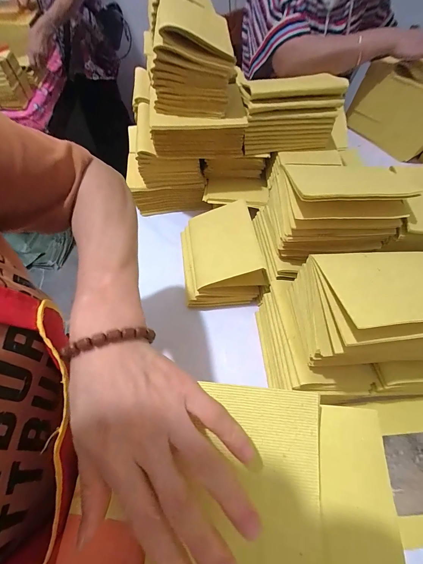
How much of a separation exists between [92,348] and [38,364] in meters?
0.06

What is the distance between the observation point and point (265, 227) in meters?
0.51

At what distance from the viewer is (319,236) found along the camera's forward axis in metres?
0.41

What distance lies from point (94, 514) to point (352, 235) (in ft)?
1.38

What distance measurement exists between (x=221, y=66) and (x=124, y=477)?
19.38 inches

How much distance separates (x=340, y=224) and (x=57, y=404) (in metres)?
0.39

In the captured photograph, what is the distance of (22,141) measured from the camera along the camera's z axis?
0.715ft

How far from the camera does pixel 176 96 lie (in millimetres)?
439

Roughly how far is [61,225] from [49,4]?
141.5 centimetres

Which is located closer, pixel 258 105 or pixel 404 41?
pixel 258 105

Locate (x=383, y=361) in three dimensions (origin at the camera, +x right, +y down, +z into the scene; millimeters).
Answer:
(225, 103, 364)

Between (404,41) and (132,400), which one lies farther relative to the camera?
(404,41)

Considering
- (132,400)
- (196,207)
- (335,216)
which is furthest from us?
(196,207)

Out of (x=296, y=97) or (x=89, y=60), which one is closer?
(x=296, y=97)

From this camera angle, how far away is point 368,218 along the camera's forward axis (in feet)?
1.26

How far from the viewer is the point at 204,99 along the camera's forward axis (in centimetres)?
44.6

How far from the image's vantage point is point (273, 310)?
1.439ft

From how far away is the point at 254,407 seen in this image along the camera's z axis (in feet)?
0.67

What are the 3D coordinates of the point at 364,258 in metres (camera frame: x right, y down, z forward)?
(0.190, -0.029, 0.344)

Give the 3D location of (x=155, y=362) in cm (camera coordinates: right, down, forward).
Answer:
(-3.8, 5.4, 18.7)

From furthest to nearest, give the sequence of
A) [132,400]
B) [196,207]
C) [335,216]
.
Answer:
[196,207] → [335,216] → [132,400]

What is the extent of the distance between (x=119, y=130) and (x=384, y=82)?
1171 millimetres

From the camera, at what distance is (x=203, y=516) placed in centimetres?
15.0
